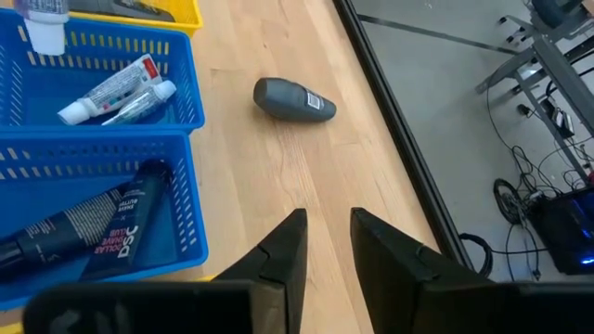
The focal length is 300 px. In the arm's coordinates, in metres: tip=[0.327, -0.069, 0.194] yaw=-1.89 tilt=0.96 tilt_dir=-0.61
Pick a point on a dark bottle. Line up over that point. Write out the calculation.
Dark bottle: at (112, 258)
Spot straight below the gripper: (225, 294)
Offset right in the image ≈ -0.088 m
Offset up in the image ≈ 0.012 m
Image right, in the arm's axes = (cos(yaw), sin(yaw)) = (cos(-1.89), sin(-1.89)) = (-0.314, -0.949)
Image up, in the arm's axes = (-sin(yaw), cos(yaw)) = (0.949, -0.314)
Move = offset right * image right + offset up * image up = -0.088 * (-0.314, -0.949) + 0.012 * (0.949, -0.314) = (0.039, 0.080) m
Goal = tip + move = (0.327, -0.069) + (0.039, 0.080) = (0.366, 0.011) m
Length of the move = sqrt(0.039^2 + 0.080^2) = 0.089 m
Lined up to begin with (within 0.02 m)? 0.089 >= 0.02, so no
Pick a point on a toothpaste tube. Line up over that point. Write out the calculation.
Toothpaste tube: at (104, 100)
Spot straight below the gripper: (225, 294)
Offset right in the image ≈ -0.136 m
Offset up in the image ≈ 0.151 m
Image right, in the arm's axes = (cos(yaw), sin(yaw)) = (cos(-1.89), sin(-1.89)) = (-0.314, -0.949)
Image up, in the arm's axes = (-sin(yaw), cos(yaw)) = (0.949, -0.314)
Move = offset right * image right + offset up * image up = -0.136 * (-0.314, -0.949) + 0.151 * (0.949, -0.314) = (0.186, 0.082) m
Goal = tip + move = (0.327, -0.069) + (0.186, 0.082) = (0.513, 0.013) m
Length of the move = sqrt(0.186^2 + 0.082^2) = 0.203 m
Lined up to begin with (within 0.02 m)? 0.203 >= 0.02, so no
